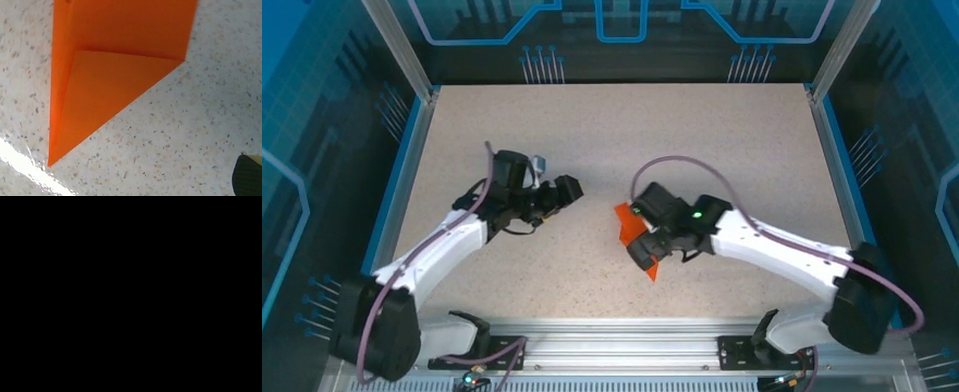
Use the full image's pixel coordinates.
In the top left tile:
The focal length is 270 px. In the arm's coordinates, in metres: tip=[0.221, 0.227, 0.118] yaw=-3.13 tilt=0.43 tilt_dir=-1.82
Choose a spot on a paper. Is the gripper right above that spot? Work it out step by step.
Paper: pixel (123, 20)
Going straight down, the gripper lands at: (90, 110)
Error right in the image: about 0.024 m
Error up in the image: about 0.065 m
Image right, in the arm's axes = (cos(yaw), sin(yaw)) = (cos(-3.13), sin(-3.13)) = (-1.000, -0.012)
Image up, in the arm's axes = (-sin(yaw), cos(yaw)) = (0.012, -1.000)
Move = error right * image right + error up * image up = 0.024 * (-1.000, -0.012) + 0.065 * (0.012, -1.000) = (-0.023, -0.065) m
Target = tip + move = (0.221, 0.227) + (-0.023, -0.065) = (0.198, 0.162) m
Distance to move = sqrt((-0.023)^2 + (-0.065)^2) = 0.069 m
Lined up (within 0.02 m)? 0.069 >= 0.02, so no
